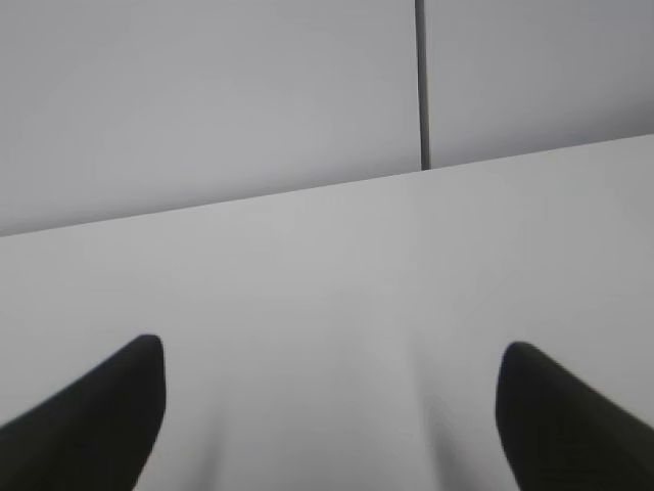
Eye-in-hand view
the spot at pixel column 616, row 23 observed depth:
14 inches
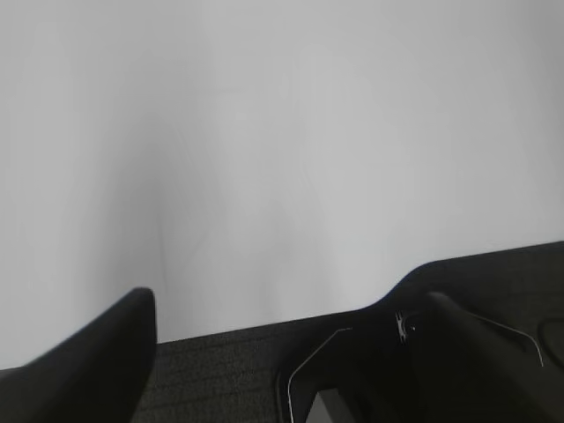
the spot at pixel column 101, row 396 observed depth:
4 inches
